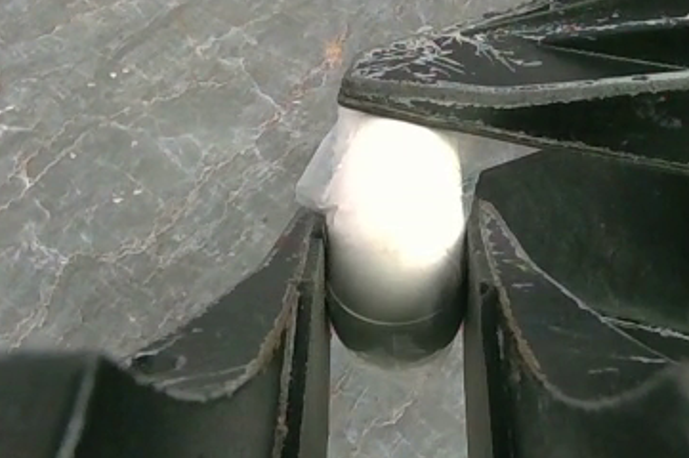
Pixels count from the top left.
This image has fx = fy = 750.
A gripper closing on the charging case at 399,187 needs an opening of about 0.022 m.
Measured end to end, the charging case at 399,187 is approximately 0.042 m.
